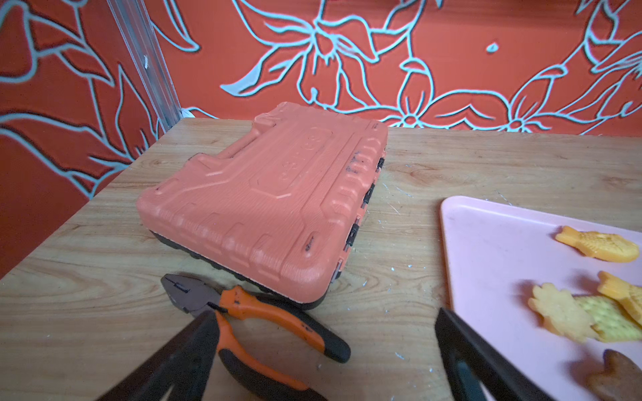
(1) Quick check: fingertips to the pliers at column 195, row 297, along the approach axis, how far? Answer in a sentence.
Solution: The remaining forward travel before the fingers are even with the pliers at column 195, row 297 is 0.06 m.
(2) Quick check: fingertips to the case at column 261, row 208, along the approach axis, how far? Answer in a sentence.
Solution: The remaining forward travel before the fingers are even with the case at column 261, row 208 is 0.11 m.
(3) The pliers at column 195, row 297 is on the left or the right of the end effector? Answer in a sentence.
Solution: Relative to my fingers, the pliers at column 195, row 297 is on my left.
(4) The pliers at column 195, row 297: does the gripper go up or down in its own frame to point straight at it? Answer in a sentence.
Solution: In the gripper frame, pointing straight at the pliers at column 195, row 297 requires the gripper to move down.
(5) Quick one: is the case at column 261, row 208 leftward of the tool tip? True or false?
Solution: true
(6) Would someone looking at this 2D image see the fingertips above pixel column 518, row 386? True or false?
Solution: True.
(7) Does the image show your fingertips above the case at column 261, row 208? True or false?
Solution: False.
